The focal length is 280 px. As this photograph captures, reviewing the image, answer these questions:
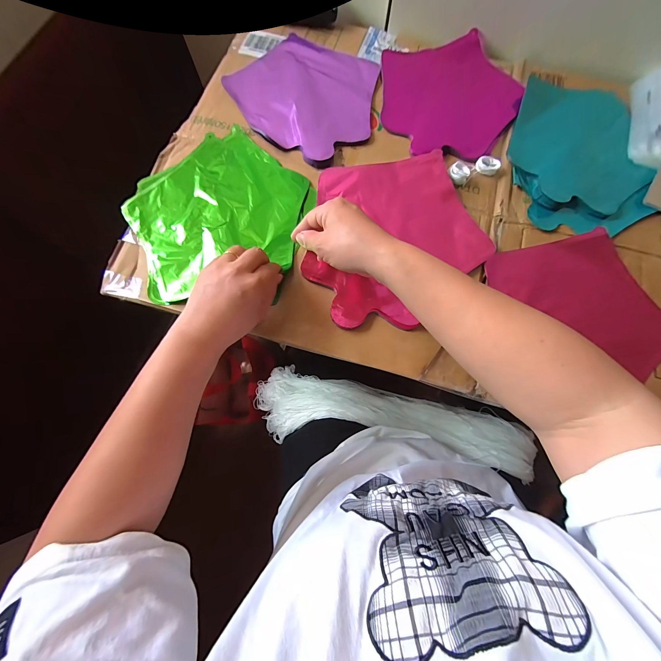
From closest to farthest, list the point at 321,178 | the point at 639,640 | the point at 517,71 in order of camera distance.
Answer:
the point at 639,640
the point at 321,178
the point at 517,71

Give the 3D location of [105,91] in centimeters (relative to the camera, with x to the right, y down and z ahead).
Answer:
(-51.3, -54.6, 64.9)

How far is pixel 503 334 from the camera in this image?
0.216 metres

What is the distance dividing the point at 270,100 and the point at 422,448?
0.580 meters

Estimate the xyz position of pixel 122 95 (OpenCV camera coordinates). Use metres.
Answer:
(-0.498, -0.562, 0.680)

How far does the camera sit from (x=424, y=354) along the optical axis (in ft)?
1.111

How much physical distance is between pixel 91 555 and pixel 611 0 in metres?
0.898

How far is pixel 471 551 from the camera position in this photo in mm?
177

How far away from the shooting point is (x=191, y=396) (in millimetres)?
273

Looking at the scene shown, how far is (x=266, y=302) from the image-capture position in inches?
12.34

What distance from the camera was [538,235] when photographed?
14.96 inches

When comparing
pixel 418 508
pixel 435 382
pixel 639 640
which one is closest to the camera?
pixel 639 640

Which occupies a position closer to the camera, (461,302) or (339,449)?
(461,302)

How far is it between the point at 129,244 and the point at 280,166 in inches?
9.11

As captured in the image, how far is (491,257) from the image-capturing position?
368 millimetres

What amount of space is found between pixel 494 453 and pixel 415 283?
1.283ft

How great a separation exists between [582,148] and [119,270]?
0.697 metres

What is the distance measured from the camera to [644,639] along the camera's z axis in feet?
0.425

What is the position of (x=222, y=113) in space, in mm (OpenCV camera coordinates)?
(-164, -331, 433)

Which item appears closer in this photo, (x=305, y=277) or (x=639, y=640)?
(x=639, y=640)

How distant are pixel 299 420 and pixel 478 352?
34.8 centimetres

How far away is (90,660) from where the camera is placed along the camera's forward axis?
151mm

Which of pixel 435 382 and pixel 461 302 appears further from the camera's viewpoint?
pixel 435 382
